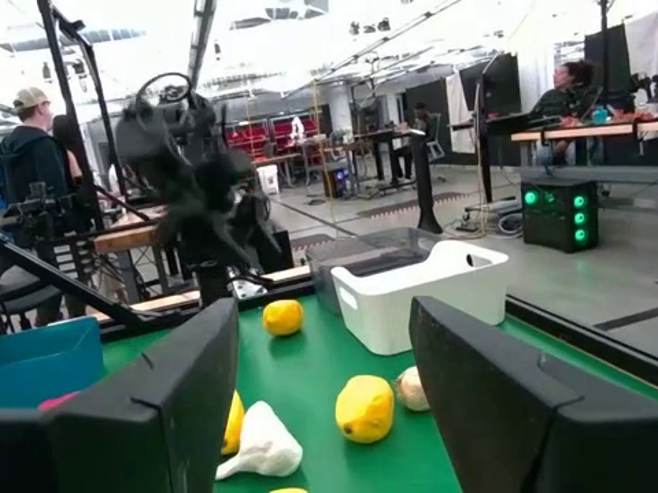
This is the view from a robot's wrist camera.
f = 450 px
wrist-cam TCP alignment to the garlic bulb @ (410,390) ... right by 0.113 m, down by 0.216 m
tool tip to the fruit @ (365,401) ... 0.304 m
